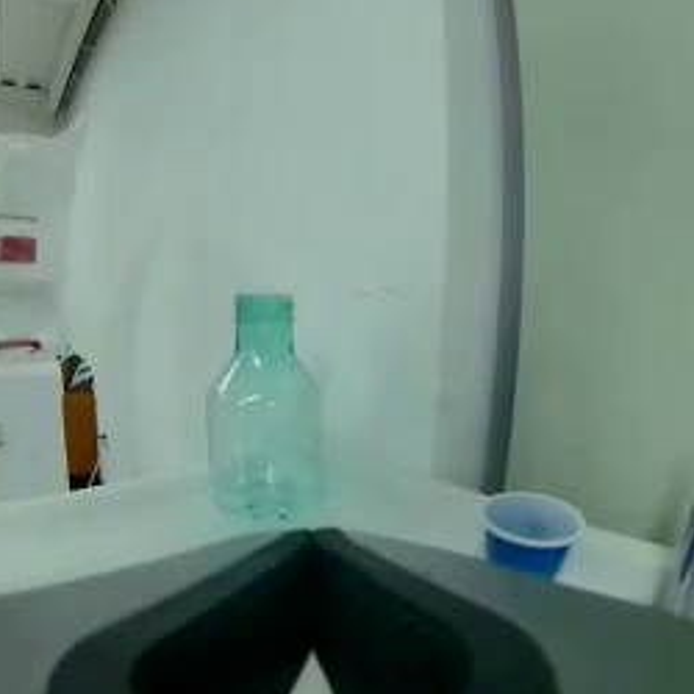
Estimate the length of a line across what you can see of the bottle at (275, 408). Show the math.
Actual size ≈ 11.7 cm
Edges: (210, 411), (321, 406)
Apparent size = √((321 - 210)² + (411 - 406)²) = 111 px
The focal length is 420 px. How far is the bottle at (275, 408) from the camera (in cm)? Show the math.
Depth = focal length × actual size / apparent size = 420 × 11.7 / 111 = 44.3 cm
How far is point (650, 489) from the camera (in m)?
0.333
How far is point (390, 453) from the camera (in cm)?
45.4
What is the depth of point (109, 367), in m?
1.600
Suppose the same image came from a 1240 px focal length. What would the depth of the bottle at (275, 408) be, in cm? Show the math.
Depth = focal length × actual size / apparent size = 1240 × 11.7 / 111 = 130.7 cm
